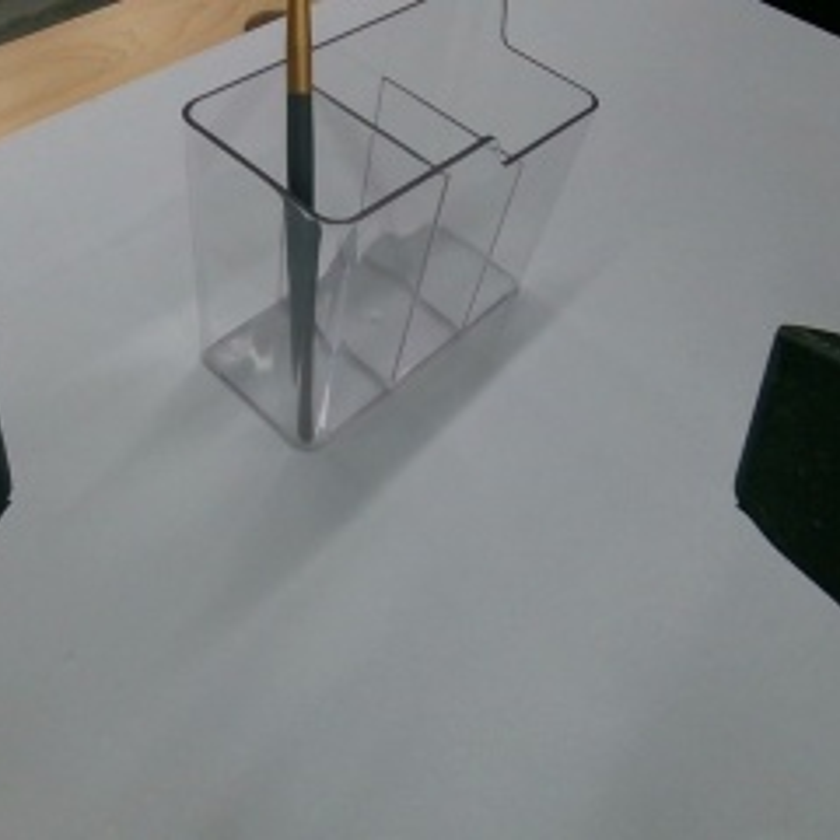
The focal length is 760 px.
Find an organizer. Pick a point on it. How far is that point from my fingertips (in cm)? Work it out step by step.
Where the fingertips would meet: pixel (362, 387), depth ≈ 10.8 cm
Organizer: pixel (449, 120), depth ≈ 24.2 cm
Ahead = object depth − fingertip depth = 24.2 − 10.8 = 13.4 cm
Right of the fingertips ≈ 3.4 cm
Down from the fingertips ≈ -9.1 cm
Straight-line distance = √(ahead² + right² + down²) = √(13.4² + 3.4² + (-9.1)²) = 16.6 cm
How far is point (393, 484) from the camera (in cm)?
25.6
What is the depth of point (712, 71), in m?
0.429
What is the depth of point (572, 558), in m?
0.246
